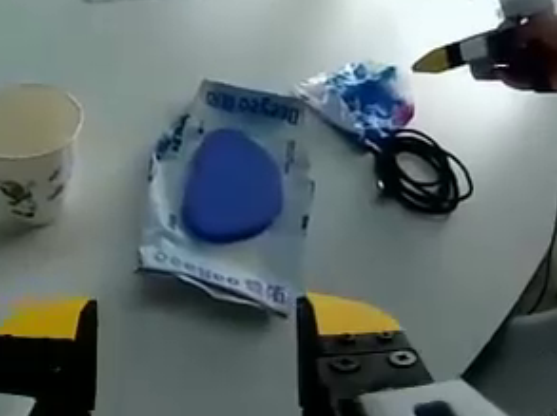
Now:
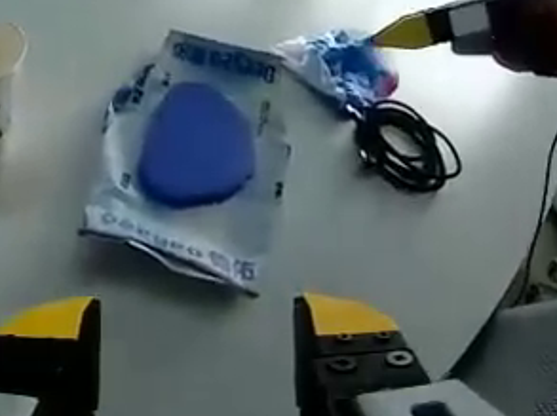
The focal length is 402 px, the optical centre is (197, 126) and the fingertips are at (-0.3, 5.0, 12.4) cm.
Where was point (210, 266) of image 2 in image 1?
[246, 292]
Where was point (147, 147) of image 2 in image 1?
[188, 191]
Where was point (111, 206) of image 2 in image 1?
[161, 245]
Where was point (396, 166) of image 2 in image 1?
[411, 192]
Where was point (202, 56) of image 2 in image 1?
[232, 103]
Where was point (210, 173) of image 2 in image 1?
[244, 211]
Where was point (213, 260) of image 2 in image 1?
[249, 287]
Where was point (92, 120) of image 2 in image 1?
[137, 168]
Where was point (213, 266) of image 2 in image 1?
[249, 292]
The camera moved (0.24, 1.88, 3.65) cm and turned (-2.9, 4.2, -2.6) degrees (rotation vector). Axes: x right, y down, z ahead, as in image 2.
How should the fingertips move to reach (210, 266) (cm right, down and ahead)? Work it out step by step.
In image 1: (246, 292)
Lens distortion: too large to triangulate
Estimated depth ≈ 19.6 cm
Right of the camera ≈ 0.6 cm
Down from the camera ≈ 7.2 cm
From the fingertips = (right, down, depth) - fingertips = (0.6, 7.2, 19.6) - (-0.3, 5.0, 12.4) = (0.9, 2.2, 7.2) cm
Between the fingers? no
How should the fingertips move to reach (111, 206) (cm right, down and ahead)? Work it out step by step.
In image 1: (161, 245)
Lens distortion: small
Without the rotation = (161, 245) rotated by (2.9, -4.2, 2.6) degrees = (127, 222)
Shift in x = 127 - 111 = 16 px
Pixels from centre = 127 - 197 = -70 px
Depth = (focal length · move right - pixels from centre · move ahead) / shift = (402 · 0.24 - (-70) · 3.65) / 16 = (96.48 - (-255.5)) / 16 = 351.98 / 16 = 22.0 cm
Right of the camera ≈ -4.9 cm
Down from the camera ≈ 4.5 cm
From the fingertips = (right, down, depth) - fingertips = (-4.9, 4.5, 22.0) - (-0.3, 5.0, 12.4) = (-4.6, -0.5, 9.6) cm
Between the fingers? no
